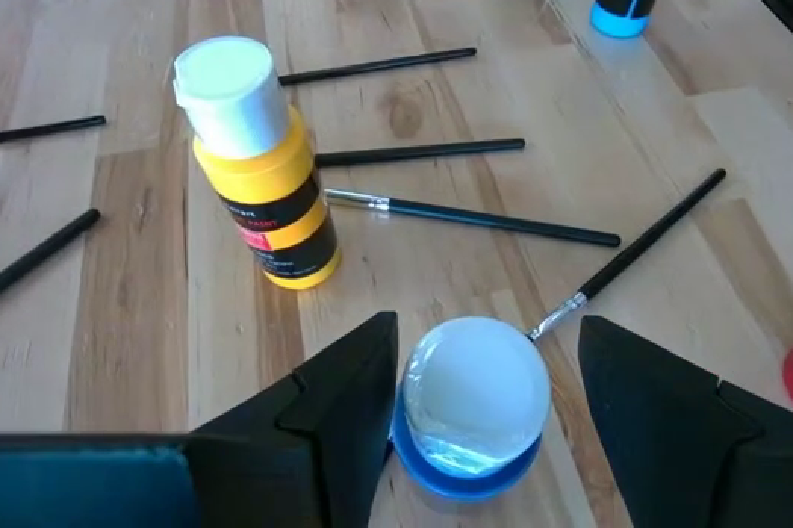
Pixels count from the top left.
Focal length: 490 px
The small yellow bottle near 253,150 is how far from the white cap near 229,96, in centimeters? 1.7
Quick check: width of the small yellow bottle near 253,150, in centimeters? 3.2
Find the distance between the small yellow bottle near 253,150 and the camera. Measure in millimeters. 136
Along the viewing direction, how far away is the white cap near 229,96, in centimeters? 12.2
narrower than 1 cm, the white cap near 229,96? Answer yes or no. no
